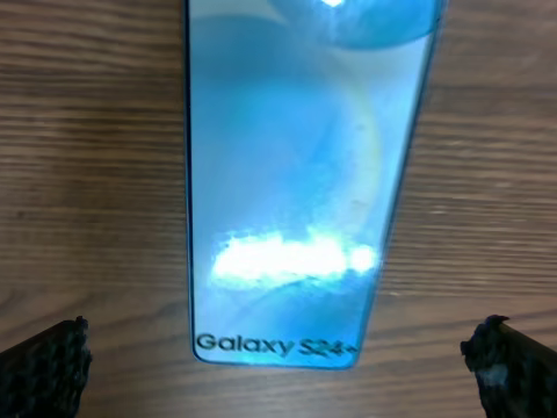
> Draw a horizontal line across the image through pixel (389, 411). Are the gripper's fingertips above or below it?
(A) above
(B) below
(A) above
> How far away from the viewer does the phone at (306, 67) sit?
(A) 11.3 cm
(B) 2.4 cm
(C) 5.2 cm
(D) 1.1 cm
(A) 11.3 cm
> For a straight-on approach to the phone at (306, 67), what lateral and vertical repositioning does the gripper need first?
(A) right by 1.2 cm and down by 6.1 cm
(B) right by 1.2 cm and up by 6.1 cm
(B) right by 1.2 cm and up by 6.1 cm
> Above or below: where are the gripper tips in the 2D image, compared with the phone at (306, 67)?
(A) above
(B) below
(B) below
